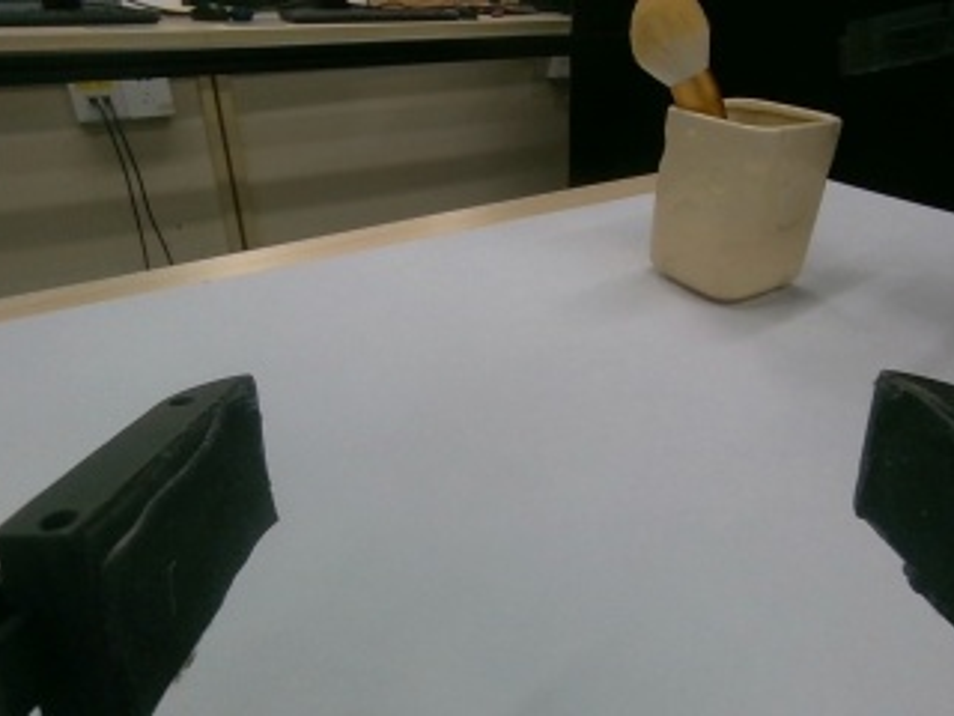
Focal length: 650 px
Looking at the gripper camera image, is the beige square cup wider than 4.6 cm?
Yes
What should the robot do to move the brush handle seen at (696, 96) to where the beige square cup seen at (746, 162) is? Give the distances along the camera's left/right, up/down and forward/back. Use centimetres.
Right by 2.1 cm; down by 4.6 cm; back by 2.3 cm
